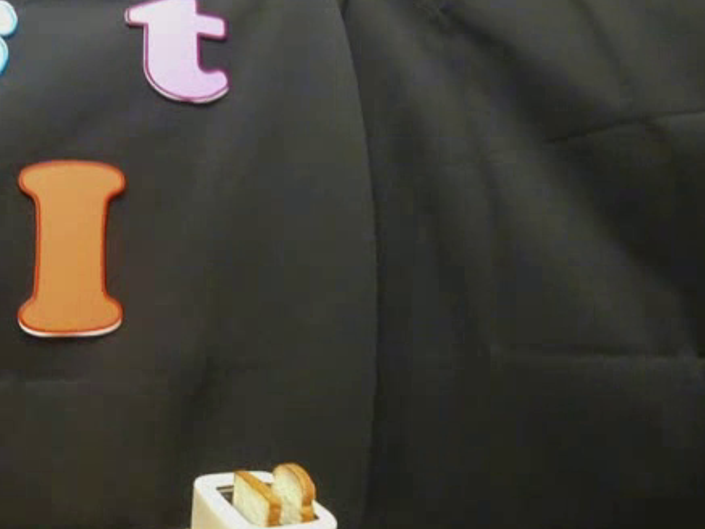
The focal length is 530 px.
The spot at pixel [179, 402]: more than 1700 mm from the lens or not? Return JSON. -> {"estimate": false}
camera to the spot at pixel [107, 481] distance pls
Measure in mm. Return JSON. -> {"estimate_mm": 667}
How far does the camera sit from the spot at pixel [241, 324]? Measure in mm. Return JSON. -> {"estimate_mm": 822}
